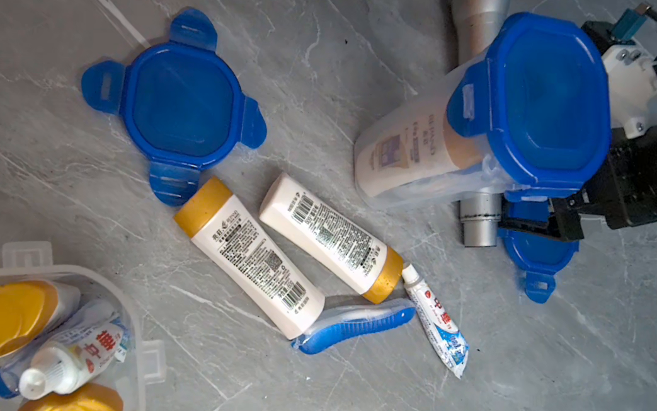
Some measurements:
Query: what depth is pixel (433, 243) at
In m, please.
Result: 0.388 metres
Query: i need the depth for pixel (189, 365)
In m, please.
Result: 0.277 metres
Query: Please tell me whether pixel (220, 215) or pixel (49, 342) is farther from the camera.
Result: Pixel (220, 215)
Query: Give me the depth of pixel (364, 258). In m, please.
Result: 0.325 metres
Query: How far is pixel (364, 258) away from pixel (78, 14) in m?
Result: 0.254 metres
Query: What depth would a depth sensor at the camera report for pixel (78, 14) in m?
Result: 0.278 metres
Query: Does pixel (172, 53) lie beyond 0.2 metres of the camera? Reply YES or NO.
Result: YES
